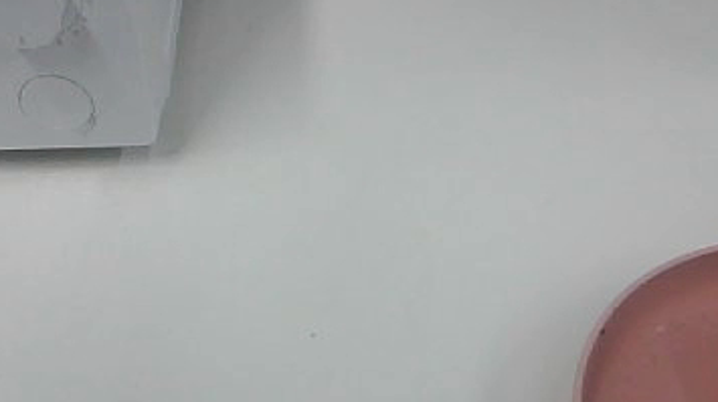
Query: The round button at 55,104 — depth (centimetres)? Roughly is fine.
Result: 44
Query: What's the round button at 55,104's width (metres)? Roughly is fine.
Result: 0.03
